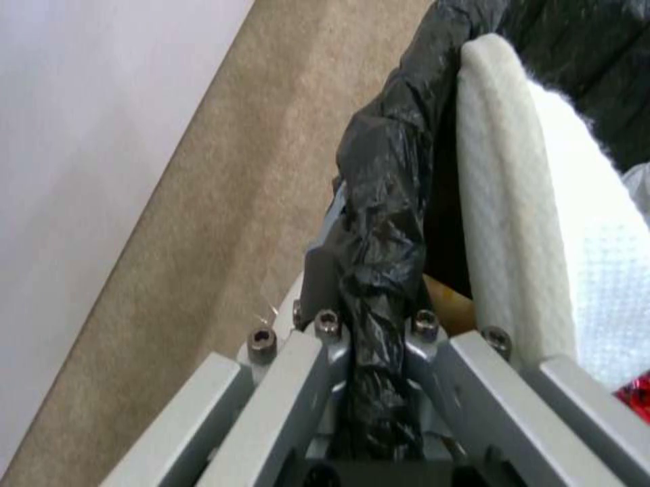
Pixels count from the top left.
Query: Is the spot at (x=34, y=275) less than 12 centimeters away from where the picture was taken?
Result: no
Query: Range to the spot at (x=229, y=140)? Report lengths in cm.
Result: The spot at (x=229, y=140) sits about 55.8 centimeters away.
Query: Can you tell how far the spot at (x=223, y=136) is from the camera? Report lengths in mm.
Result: I'd say 557 millimeters.
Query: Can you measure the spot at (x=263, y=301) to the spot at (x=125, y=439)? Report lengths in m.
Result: Estimated: 0.205 meters.
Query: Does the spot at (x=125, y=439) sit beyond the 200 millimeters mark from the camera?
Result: yes
